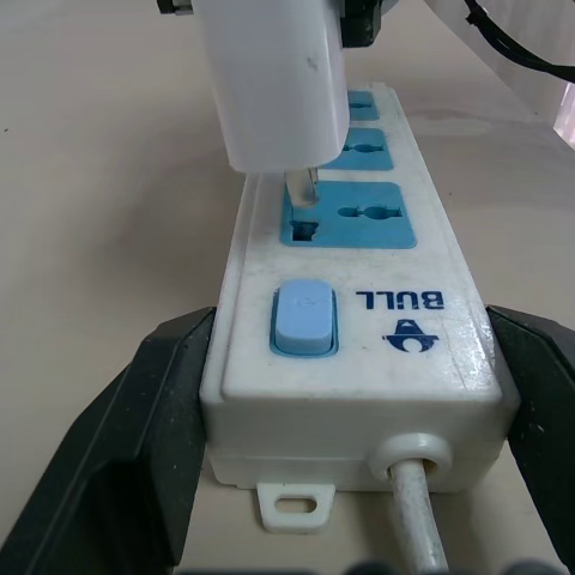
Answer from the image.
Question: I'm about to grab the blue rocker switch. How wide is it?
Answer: about 1.2 cm

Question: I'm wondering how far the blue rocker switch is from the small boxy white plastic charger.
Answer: about 4.2 cm

